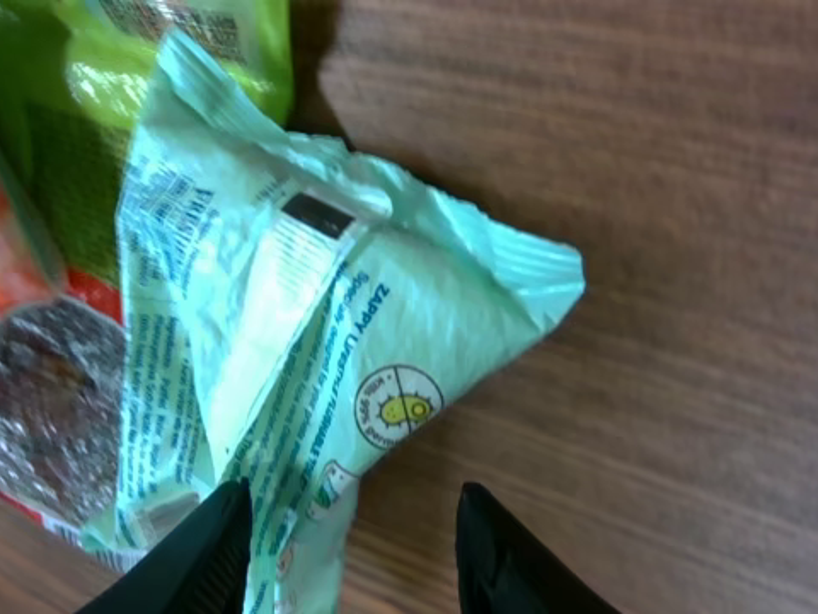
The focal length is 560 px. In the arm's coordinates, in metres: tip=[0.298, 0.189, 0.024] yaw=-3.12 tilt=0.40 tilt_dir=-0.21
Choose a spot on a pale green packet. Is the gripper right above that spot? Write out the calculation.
Pale green packet: at (333, 292)
Where the gripper would land: (351, 508)
Gap right in the image ≈ -0.005 m
Gap up in the image ≈ 0.037 m
Image right, in the arm's axes = (cos(yaw), sin(yaw)) = (cos(-3.12), sin(-3.12)) = (-1.000, -0.022)
Image up, in the arm's axes = (-sin(yaw), cos(yaw)) = (0.022, -1.000)
Move = gap right × image right + gap up × image up = -0.005 × (-1.000, -0.022) + 0.037 × (0.022, -1.000) = (0.006, -0.037) m
New position = tip + move = (0.298, 0.189) + (0.006, -0.037) = (0.304, 0.152) m
Distance to move = √(0.006² + (-0.037)²) = 0.037 m
Lined up (within 0.02 m)? 0.037 ≥ 0.02, so no
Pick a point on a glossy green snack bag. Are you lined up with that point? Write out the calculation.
Glossy green snack bag: at (60, 53)
Where the gripper would land: (351, 508)
Gap right in the image ≈ -0.082 m
Gap up in the image ≈ 0.076 m
Image right, in the arm's axes = (cos(yaw), sin(yaw)) = (cos(-3.12), sin(-3.12)) = (-1.000, -0.022)
Image up, in the arm's axes = (-sin(yaw), cos(yaw)) = (0.022, -1.000)
Move = gap right × image right + gap up × image up = -0.082 × (-1.000, -0.022) + 0.076 × (0.022, -1.000) = (0.084, -0.074) m
New position = tip + move = (0.298, 0.189) + (0.084, -0.074) = (0.382, 0.115) m
Distance to move = √(0.084² + (-0.074)²) = 0.112 m
Lined up (within 0.02 m)? 0.112 ≥ 0.02, so no
